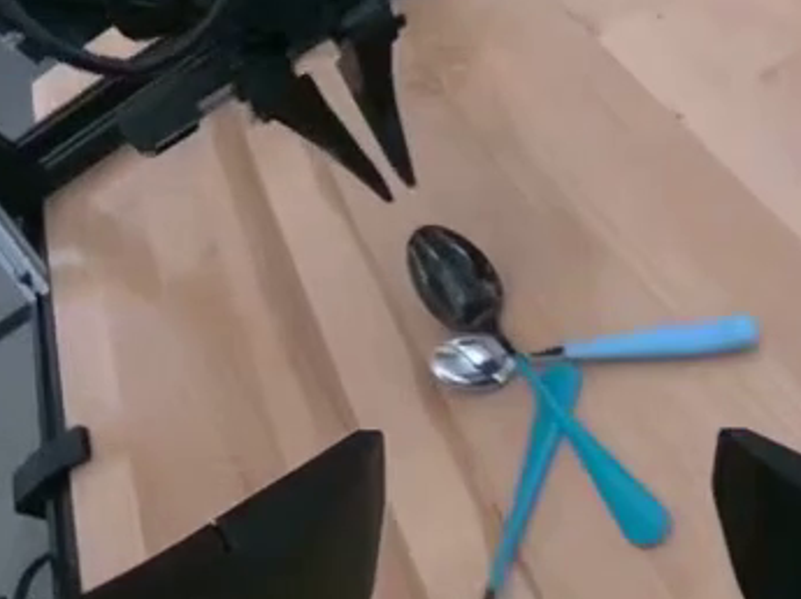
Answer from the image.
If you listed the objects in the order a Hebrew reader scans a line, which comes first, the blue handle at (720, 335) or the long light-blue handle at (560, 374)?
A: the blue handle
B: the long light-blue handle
A: the blue handle
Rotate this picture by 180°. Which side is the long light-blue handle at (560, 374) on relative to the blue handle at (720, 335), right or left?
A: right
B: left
A: right
